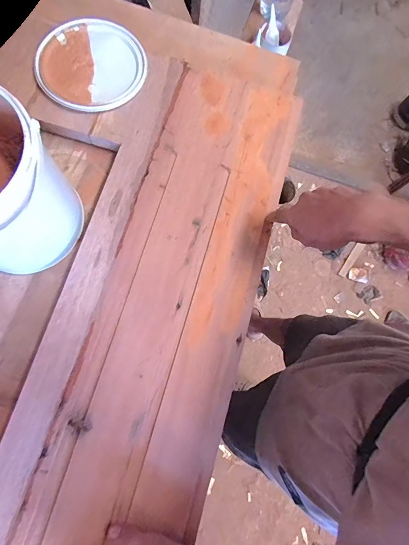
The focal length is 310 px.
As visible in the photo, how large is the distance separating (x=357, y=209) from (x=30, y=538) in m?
0.54

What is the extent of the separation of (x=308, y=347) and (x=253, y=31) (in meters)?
0.86

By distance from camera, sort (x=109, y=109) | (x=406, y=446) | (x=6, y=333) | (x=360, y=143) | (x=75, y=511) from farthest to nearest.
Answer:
(x=360, y=143), (x=109, y=109), (x=6, y=333), (x=75, y=511), (x=406, y=446)

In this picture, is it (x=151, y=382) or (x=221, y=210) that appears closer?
(x=151, y=382)

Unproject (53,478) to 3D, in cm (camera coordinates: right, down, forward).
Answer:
(-19.0, 25.9, 38.3)

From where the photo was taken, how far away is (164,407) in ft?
1.34

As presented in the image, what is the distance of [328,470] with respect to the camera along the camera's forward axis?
389 millimetres

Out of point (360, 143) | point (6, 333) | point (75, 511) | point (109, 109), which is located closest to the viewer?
point (75, 511)

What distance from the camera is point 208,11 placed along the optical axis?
4.330 ft

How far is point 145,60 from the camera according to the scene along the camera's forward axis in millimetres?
519

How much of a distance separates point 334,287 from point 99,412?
1.36 meters

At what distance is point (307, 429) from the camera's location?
0.44 meters

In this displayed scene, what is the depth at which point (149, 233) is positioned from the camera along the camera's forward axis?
0.46m

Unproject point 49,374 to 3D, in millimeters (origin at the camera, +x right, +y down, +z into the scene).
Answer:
(-204, 134, 402)

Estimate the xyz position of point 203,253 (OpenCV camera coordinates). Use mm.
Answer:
(-1, -29, 460)

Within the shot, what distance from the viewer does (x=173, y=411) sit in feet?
1.33

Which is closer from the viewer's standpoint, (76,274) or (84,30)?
(76,274)

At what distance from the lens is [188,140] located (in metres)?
0.50

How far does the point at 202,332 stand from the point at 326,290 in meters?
1.23

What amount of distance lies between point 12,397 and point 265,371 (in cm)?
112.4

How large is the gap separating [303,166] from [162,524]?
1652 mm

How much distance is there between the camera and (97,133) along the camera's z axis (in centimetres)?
49.0

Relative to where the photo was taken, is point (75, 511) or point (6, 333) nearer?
point (75, 511)
